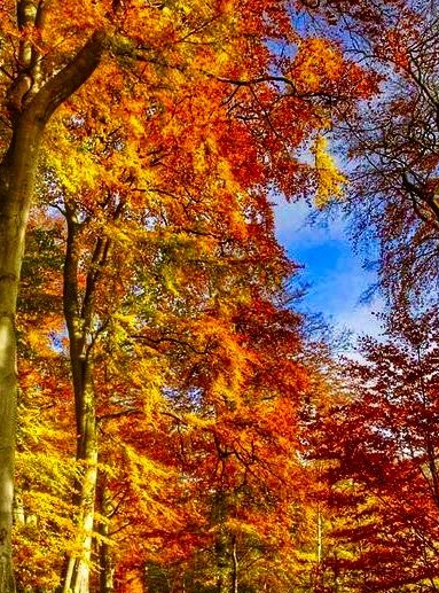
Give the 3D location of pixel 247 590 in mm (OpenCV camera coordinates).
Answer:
(1281, 13691, 26858)

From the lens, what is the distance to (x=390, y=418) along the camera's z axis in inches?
389

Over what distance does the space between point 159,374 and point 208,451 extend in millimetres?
3513

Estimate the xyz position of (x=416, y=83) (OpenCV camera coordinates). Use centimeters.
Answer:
(438, -473, 1358)

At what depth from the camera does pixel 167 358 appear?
1758 centimetres

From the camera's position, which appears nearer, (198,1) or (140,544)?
(198,1)

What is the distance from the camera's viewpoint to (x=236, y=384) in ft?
57.5

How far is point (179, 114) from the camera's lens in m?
13.6

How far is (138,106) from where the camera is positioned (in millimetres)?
12647

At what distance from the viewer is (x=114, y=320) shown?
16.7 metres

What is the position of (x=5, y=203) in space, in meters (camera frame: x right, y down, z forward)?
(-3.19, -1.37, 8.65)

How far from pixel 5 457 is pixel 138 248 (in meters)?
9.55

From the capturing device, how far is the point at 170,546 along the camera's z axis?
26150mm

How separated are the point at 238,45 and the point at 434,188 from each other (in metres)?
6.20

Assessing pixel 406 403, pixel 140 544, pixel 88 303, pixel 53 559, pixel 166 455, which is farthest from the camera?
pixel 140 544

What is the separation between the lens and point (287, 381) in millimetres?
19773

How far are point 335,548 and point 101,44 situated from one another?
17283mm

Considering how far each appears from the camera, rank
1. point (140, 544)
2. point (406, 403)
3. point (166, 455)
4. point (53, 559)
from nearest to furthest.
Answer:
point (406, 403) → point (53, 559) → point (166, 455) → point (140, 544)

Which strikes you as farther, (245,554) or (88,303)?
(245,554)

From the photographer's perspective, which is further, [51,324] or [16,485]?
[51,324]

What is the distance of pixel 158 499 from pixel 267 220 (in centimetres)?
1192

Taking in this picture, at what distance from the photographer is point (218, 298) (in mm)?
17067

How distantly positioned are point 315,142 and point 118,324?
7.24m
